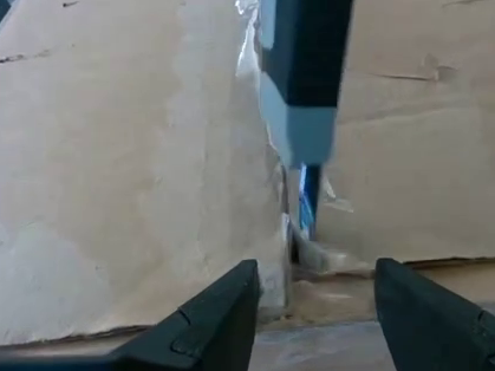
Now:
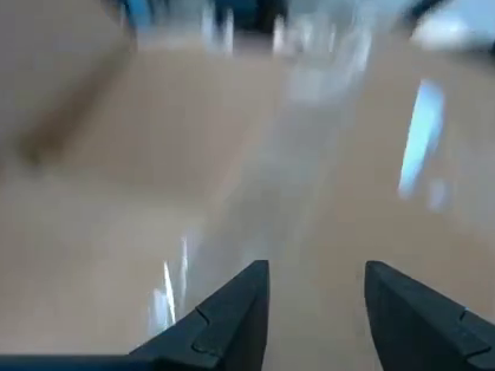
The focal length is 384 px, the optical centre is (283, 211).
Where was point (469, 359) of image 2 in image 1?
on the gripper
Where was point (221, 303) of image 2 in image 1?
on the gripper
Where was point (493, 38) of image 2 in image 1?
out of view
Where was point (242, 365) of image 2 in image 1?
on the gripper
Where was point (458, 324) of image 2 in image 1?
on the gripper
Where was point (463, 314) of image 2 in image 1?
on the gripper
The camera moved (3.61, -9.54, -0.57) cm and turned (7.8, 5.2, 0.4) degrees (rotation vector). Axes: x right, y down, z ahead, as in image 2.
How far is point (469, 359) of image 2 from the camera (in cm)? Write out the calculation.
Same point in image 1: it moves with the camera, so can't triangulate
Estimated depth ~ 5.7 cm
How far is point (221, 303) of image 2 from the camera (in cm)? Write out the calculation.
Same point in image 1: it moves with the camera, so can't triangulate
Estimated depth ~ 7.6 cm
